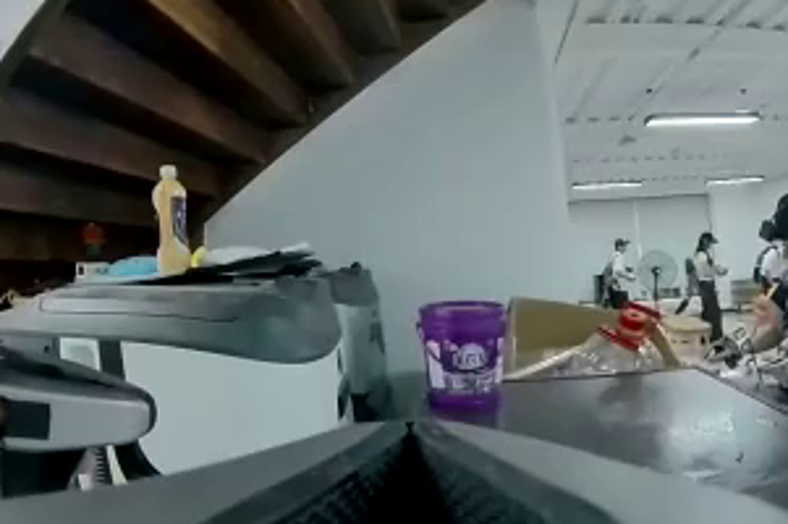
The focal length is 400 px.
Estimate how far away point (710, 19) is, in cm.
215.2
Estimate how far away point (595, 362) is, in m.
0.946
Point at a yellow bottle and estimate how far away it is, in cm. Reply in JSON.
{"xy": [171, 197], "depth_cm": 70.3}
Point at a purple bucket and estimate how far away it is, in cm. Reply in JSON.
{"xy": [462, 339], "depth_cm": 66.2}
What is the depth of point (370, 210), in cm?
176.9
